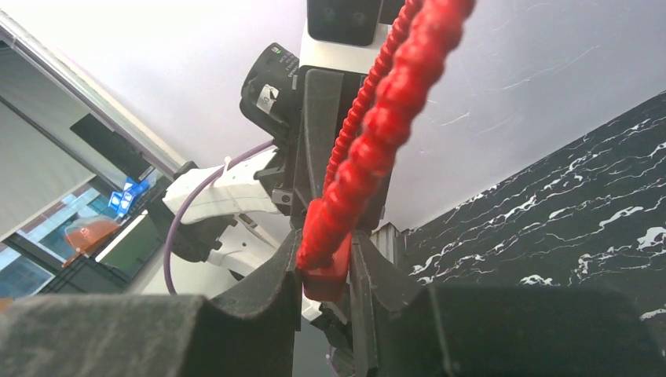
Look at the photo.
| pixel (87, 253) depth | 208.1cm |
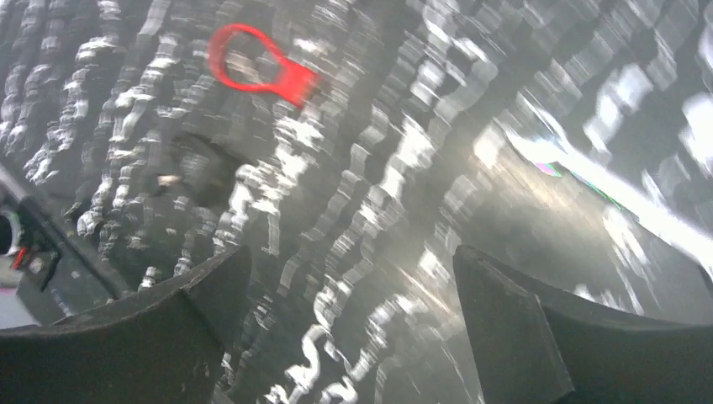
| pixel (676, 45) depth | 22.7cm |
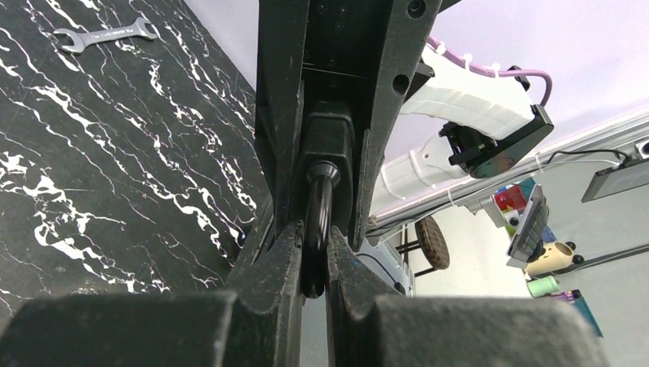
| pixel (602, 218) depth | 283.9cm |
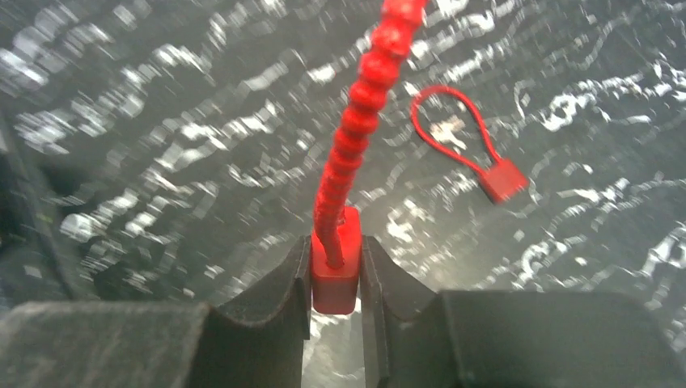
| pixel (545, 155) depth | 34.7cm |
